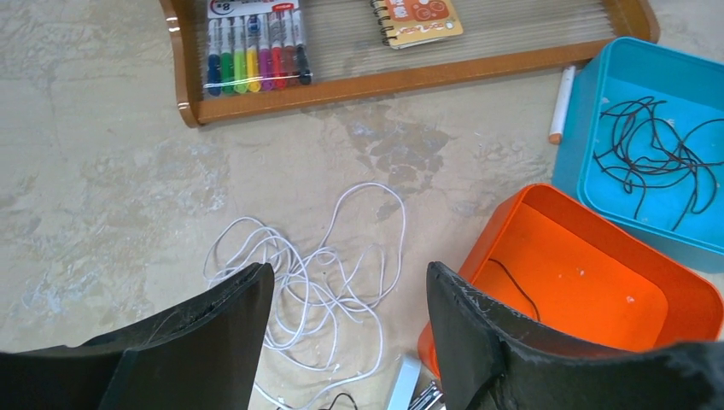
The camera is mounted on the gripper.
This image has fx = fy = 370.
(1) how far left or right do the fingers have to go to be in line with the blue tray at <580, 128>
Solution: right by 8.4 inches
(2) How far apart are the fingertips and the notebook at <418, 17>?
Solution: 13.0 inches
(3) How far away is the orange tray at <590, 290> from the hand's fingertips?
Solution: 11.8 inches
